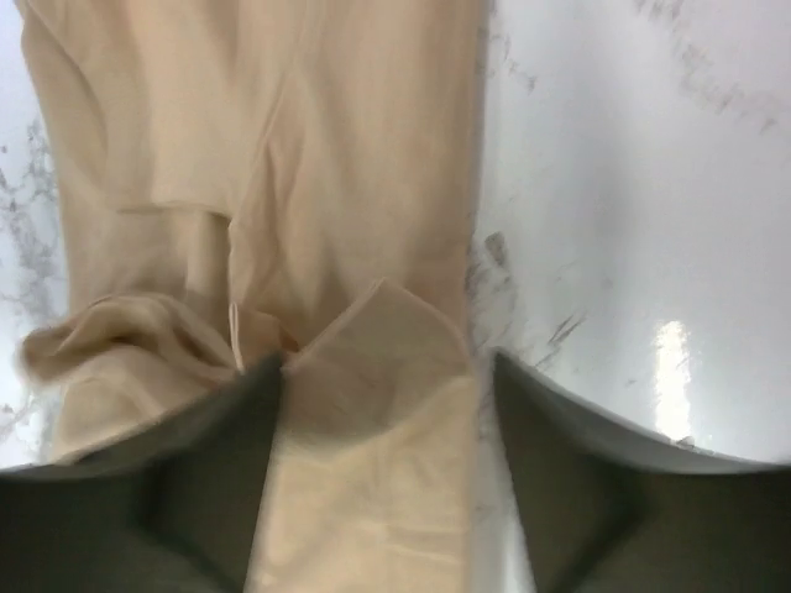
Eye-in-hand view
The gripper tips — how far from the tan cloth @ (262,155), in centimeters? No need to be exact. 12 cm
